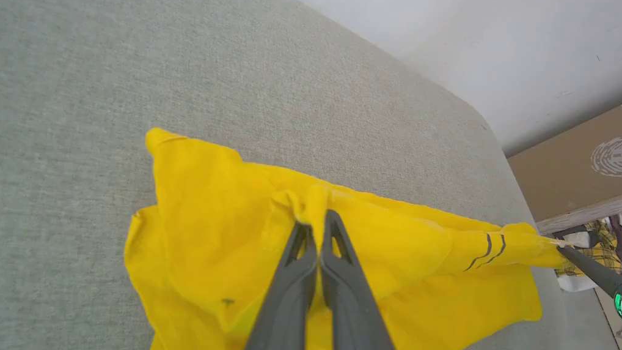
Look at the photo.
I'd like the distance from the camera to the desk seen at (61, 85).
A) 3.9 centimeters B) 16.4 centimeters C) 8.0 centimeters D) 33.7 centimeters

B

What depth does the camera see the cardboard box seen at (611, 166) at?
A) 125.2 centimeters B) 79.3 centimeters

B

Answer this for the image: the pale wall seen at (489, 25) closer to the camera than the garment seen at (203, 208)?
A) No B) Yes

A

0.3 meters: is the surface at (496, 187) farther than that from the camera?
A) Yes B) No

A

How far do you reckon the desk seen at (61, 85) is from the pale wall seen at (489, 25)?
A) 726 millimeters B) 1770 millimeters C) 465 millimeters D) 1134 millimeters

A

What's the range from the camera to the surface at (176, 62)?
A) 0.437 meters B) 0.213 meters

B

